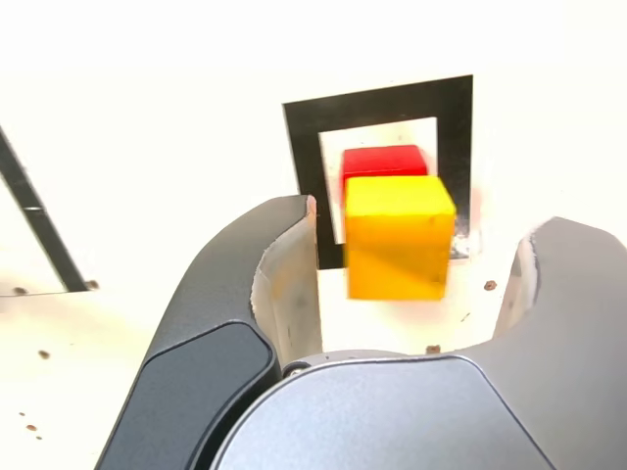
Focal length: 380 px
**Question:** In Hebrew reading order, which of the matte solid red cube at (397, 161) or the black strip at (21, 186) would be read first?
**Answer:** the matte solid red cube

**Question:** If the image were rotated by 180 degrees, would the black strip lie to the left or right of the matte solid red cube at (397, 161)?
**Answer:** right

